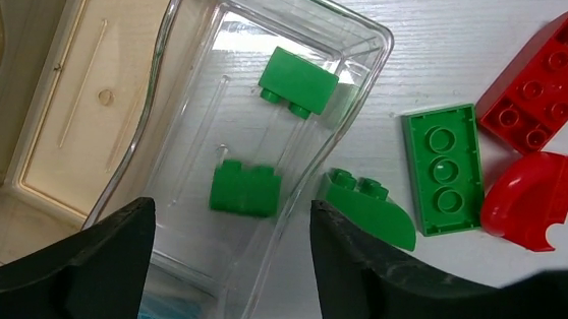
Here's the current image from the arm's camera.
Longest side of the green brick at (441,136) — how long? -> 6.4 cm
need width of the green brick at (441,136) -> 3.3 cm
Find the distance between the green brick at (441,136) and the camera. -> 20.1 cm
